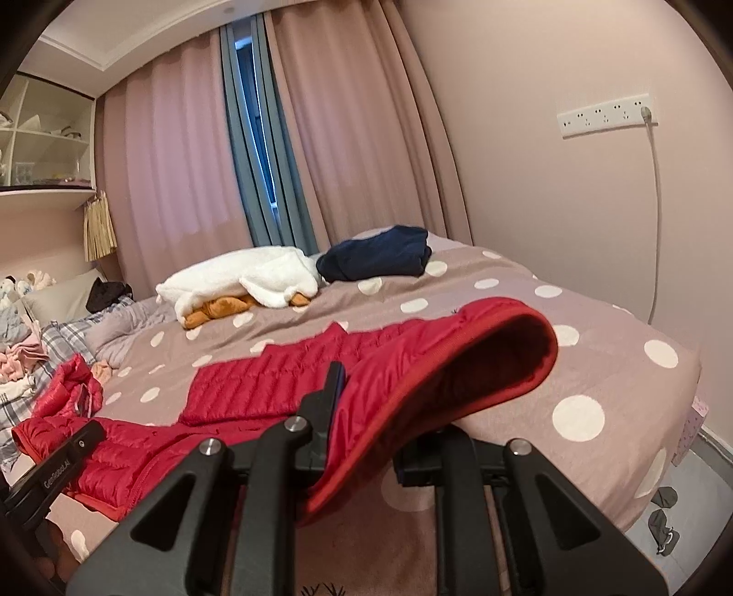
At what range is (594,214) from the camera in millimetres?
671

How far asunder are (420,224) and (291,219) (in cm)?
72.7

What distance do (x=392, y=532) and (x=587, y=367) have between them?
0.315 m

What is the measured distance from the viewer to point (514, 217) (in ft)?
3.718

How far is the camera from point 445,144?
1.433 meters

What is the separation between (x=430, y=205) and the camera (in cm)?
154.4

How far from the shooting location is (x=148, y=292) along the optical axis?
140.8 centimetres

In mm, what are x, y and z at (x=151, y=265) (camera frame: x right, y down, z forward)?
(-1366, -216, 1374)

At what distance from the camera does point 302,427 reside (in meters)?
0.076

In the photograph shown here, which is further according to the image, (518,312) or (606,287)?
(606,287)

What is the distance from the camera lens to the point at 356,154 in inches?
55.16

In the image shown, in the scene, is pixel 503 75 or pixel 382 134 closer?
pixel 503 75

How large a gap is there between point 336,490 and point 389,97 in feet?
5.767

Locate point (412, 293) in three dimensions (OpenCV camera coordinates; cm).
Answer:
(11.5, -1.6, 73.6)

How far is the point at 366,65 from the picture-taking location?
1240 mm

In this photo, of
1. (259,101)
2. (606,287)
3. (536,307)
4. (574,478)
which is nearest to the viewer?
(574,478)

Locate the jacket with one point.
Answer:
[284, 381]

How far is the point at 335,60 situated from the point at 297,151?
65.9 cm
